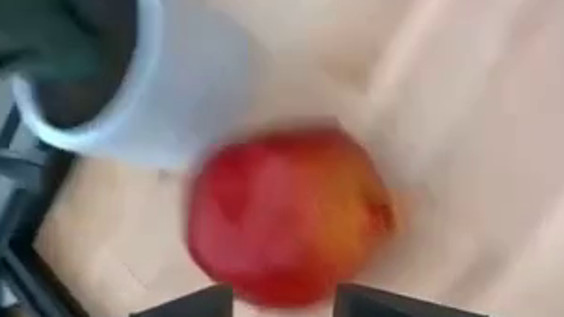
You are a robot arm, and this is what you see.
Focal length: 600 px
**Question:** Give me the range from the camera to the spot at <45, 40>. Give it in cm. Round it.
**Answer:** 24 cm

**Question:** How far does the camera sit from the spot at <95, 198> (cm)? Round it.
**Answer:** 36 cm

**Question:** Compared with the spot at <40, 163>, is the spot at <479, 73> closer to the camera? Yes or no?
**Answer:** yes

**Question:** please estimate depth for the spot at <77, 34>
Give it in cm. Round it.
**Answer:** 25 cm

**Question:** distance from camera to the spot at <529, 230> (cm)? Round it.
**Answer:** 24 cm

**Question:** Estimate the distance between the camera and the spot at <470, 273>. Give it in cm. Round it.
**Answer:** 25 cm

**Question:** Length of the straight line joining the spot at <95, 198> and the spot at <45, 40> (cm)? Round it.
**Answer:** 15 cm

